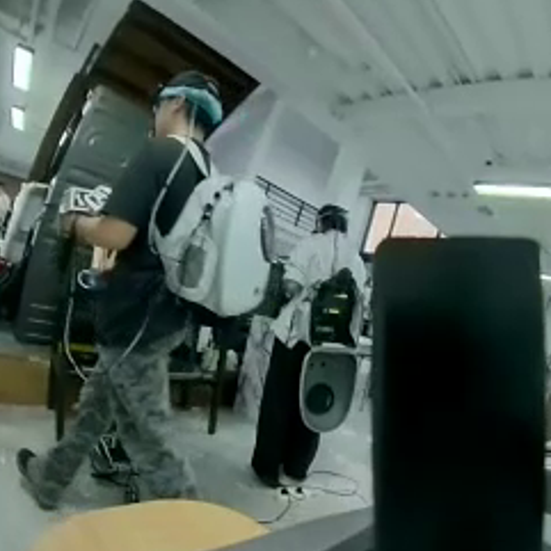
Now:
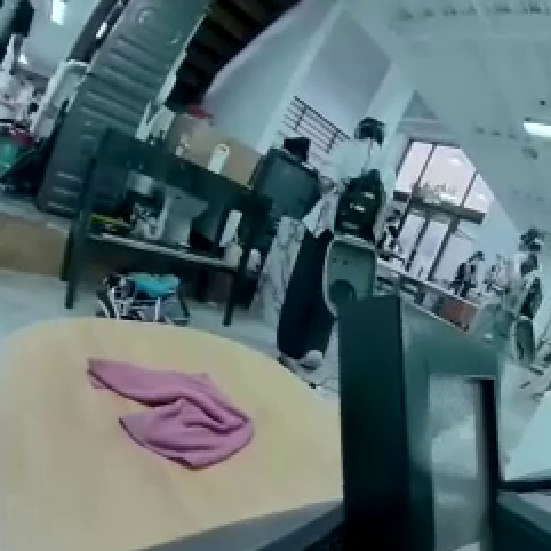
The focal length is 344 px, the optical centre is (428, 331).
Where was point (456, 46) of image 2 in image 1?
[397, 122]
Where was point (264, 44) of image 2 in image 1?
[216, 143]
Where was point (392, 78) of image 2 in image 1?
[343, 159]
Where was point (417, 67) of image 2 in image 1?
[365, 147]
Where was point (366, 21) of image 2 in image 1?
[309, 112]
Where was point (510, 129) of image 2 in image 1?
[463, 189]
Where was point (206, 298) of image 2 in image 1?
[189, 404]
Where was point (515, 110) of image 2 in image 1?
[464, 173]
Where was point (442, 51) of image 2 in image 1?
[385, 128]
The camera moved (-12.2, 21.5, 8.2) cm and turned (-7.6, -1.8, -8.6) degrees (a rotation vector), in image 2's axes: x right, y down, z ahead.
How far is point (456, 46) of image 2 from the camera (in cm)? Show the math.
Match in image 1: (397, 122)
Lens distortion: too large to triangulate
Estimated depth ≈ 254.9 cm
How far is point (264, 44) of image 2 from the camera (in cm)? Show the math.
Match in image 1: (216, 143)
Lens distortion: too large to triangulate
Estimated depth ≈ 248.8 cm
